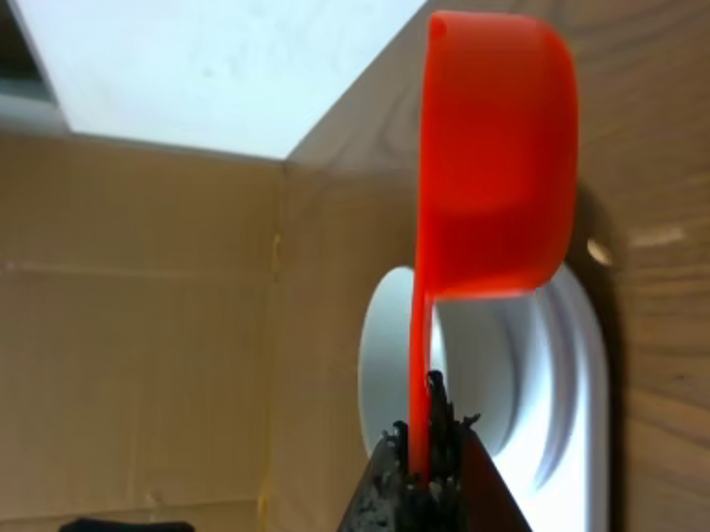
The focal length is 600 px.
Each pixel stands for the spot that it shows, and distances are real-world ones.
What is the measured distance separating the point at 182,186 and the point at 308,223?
0.978ft

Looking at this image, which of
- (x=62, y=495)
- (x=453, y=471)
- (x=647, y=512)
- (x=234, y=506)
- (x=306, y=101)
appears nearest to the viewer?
(x=453, y=471)

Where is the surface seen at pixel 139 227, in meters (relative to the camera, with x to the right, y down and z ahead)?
(-0.359, -0.066, 1.051)

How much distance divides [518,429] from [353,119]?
1.664 feet

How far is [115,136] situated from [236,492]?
642mm

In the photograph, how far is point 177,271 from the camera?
41.85 inches

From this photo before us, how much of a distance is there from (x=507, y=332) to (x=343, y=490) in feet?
1.407

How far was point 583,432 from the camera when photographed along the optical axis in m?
0.270

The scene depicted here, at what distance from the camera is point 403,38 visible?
0.585 meters

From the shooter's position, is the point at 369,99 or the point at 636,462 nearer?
the point at 636,462

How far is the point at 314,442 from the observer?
79.6 centimetres

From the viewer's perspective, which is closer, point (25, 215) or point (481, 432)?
point (481, 432)

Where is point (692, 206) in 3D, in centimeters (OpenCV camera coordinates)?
(14.5, -2.5, 24.4)

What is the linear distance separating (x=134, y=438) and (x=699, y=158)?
3.251ft

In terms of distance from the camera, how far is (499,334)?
0.298m

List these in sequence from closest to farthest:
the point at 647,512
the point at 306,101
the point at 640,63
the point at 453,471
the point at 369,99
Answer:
the point at 453,471, the point at 647,512, the point at 640,63, the point at 369,99, the point at 306,101

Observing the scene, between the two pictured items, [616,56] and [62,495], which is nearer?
[616,56]

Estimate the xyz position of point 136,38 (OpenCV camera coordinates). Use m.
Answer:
(-0.235, -0.247, 0.672)

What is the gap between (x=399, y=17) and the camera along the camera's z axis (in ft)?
1.876

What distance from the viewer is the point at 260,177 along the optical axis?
111.2cm

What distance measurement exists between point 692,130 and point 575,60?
10.1 centimetres

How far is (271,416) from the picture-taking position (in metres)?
1.053

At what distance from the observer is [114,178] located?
104.4 cm
